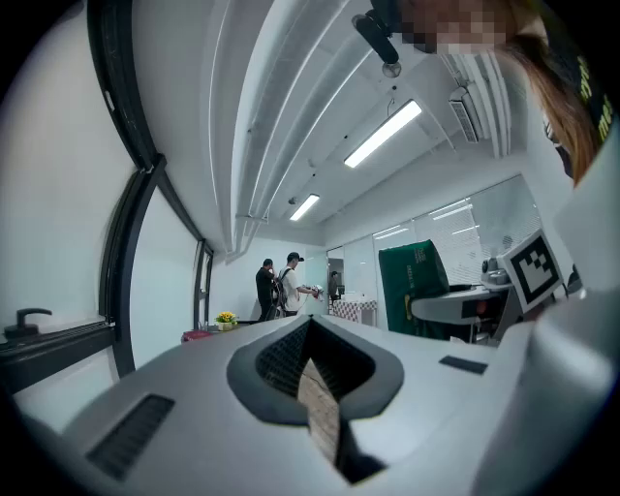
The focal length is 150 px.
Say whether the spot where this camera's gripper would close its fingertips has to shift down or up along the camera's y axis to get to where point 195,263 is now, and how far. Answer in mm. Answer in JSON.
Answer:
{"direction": "down", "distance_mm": 185}

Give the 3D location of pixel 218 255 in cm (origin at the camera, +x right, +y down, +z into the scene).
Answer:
(-188.1, 18.8, 269.9)

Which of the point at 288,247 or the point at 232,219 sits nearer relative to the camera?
the point at 232,219

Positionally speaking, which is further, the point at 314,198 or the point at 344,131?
the point at 314,198

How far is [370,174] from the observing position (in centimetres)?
285.1

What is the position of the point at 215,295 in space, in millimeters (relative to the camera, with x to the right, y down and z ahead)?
(-1871, 985, 2506)

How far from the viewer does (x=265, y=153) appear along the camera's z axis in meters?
0.867

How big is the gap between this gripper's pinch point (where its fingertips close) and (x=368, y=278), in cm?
359.5

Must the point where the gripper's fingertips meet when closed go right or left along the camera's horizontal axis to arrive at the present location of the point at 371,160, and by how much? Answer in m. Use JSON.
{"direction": "right", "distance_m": 1.166}

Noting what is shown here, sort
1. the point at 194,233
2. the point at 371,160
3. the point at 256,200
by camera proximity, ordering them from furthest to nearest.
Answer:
the point at 256,200, the point at 371,160, the point at 194,233

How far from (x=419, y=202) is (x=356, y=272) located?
7.348 ft

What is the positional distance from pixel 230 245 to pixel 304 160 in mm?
2400

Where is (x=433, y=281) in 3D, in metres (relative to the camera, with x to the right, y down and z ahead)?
(0.156, 0.045, 0.151)

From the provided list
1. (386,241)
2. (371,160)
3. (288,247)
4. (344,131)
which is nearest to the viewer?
(344,131)

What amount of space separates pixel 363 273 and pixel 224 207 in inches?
128.02

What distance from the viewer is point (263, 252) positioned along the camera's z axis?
4122mm

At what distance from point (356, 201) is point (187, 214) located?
12.375ft

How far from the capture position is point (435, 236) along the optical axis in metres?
2.158

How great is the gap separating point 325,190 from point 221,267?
288.8 centimetres

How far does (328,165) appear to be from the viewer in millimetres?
2602

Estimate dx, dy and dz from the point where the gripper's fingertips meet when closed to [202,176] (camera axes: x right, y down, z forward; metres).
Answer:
(-0.696, -0.498, 0.651)

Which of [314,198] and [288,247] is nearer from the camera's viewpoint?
[314,198]

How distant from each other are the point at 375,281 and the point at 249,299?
10.577 ft

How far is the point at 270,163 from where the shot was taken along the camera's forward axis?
7.861ft

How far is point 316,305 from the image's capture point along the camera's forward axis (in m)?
4.396

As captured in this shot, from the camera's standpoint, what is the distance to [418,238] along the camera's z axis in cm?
241.4

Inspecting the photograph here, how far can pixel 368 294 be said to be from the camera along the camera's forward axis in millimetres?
3289
